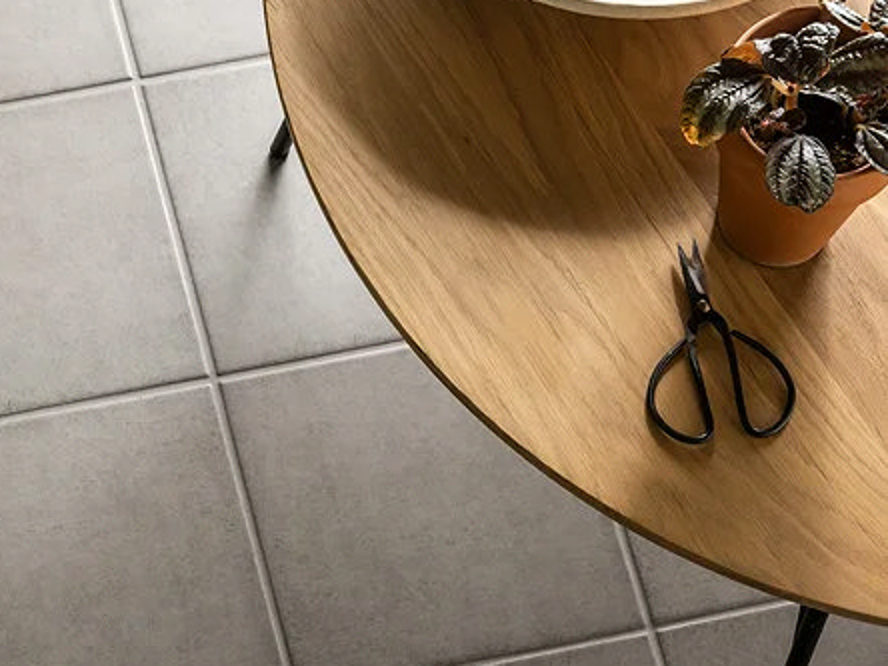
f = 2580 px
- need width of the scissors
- 0.09 m
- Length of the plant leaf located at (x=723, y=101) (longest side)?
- 0.06 m
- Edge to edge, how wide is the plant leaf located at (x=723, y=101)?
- 0.04 m
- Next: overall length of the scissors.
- 0.14 m
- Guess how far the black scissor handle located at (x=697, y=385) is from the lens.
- 1.76 m
